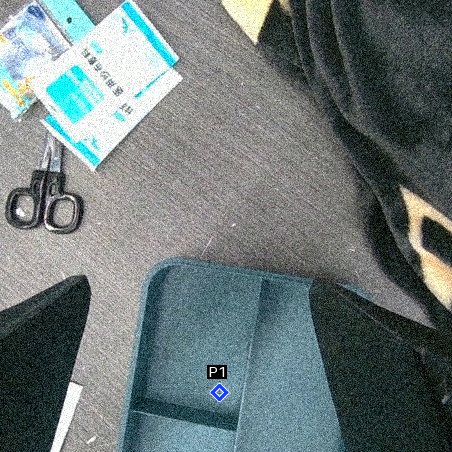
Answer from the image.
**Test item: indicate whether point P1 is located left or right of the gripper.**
Right.

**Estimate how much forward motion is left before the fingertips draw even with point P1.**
1.2 cm.

